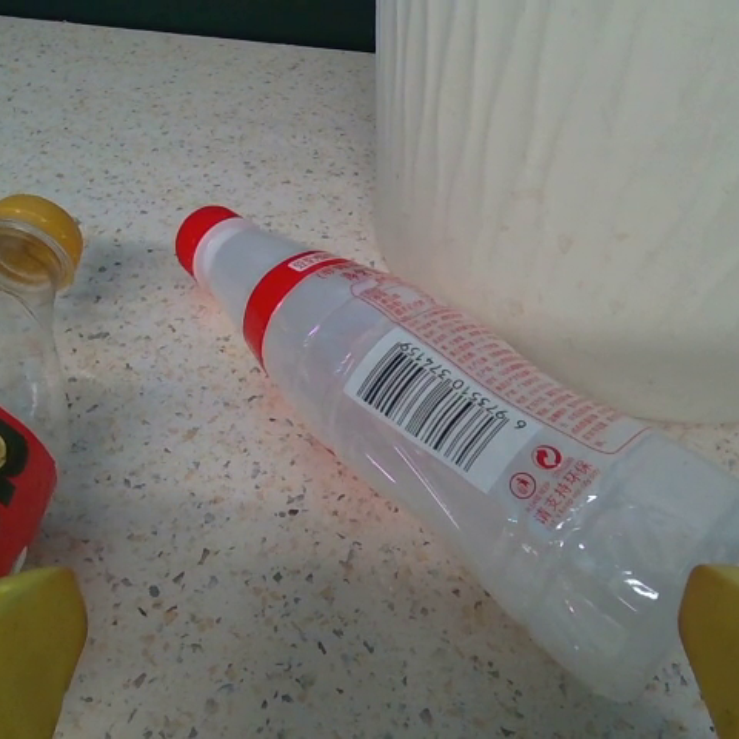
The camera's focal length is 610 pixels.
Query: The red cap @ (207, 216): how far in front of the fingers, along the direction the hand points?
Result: about 0.157m
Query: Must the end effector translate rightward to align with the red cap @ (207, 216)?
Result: no
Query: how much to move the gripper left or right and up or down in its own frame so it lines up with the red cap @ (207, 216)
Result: left 0.063m, up 0.027m
